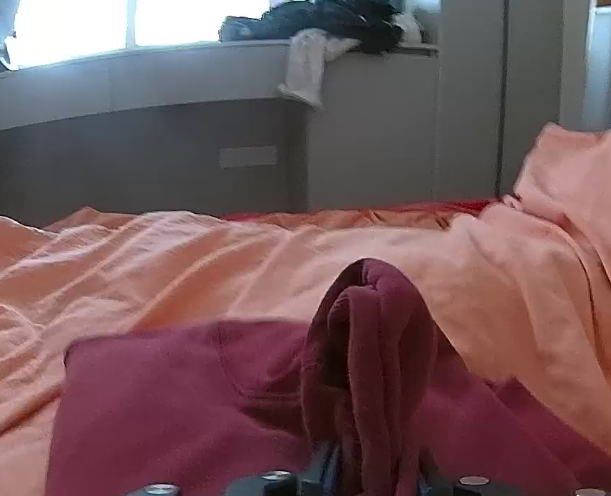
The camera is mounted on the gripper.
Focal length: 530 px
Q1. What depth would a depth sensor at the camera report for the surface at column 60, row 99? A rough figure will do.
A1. about 5ft

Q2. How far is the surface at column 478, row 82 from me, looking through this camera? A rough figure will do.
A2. about 6ft

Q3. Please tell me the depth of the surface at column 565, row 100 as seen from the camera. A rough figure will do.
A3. about 6ft

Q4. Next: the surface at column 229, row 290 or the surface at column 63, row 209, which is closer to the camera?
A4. the surface at column 229, row 290

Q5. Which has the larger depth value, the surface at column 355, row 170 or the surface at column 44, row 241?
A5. the surface at column 355, row 170

